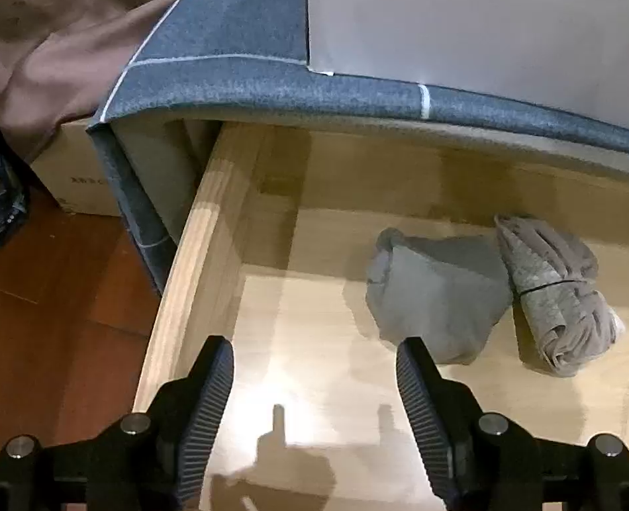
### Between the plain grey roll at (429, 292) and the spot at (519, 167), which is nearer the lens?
plain grey roll at (429, 292)

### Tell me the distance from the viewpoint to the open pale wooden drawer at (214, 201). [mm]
202

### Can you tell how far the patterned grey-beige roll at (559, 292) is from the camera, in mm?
207

